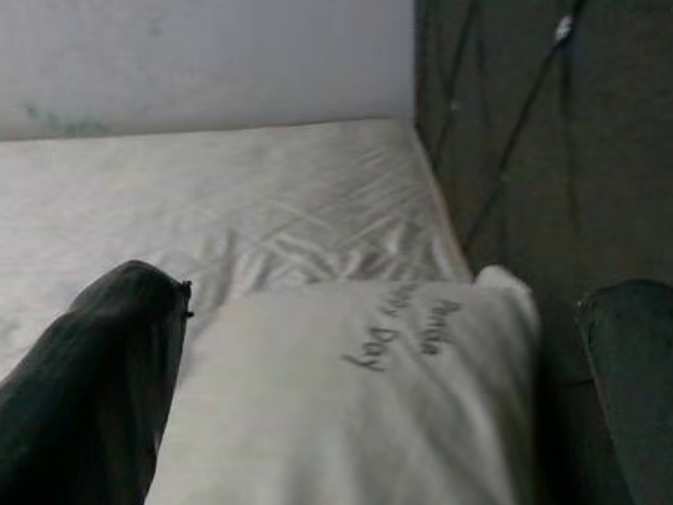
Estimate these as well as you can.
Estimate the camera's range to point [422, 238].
The depth is 88.0 centimetres.
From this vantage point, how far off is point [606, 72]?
It's 37.6 centimetres away.
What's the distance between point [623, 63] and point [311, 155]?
~82.8 centimetres
